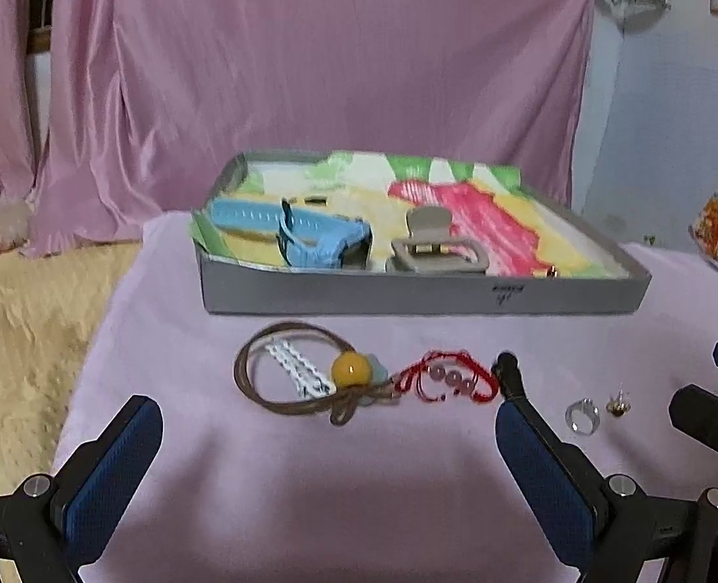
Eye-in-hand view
| Euclidean distance the surface at (571, 516) to the surface at (492, 300) | 186 mm |
| line length the surface at (239, 377) to the surface at (298, 414) | 33 mm |
| camera-to-surface at (370, 48) distance | 900 mm |
| the surface at (424, 548) distance from viewpoint | 123 mm |
| the surface at (571, 516) camera range | 65 mm |
| deeper object, the surface at (239, 377) vs the surface at (492, 300) | The surface at (492, 300) |
| depth of the surface at (298, 414) | 168 mm |
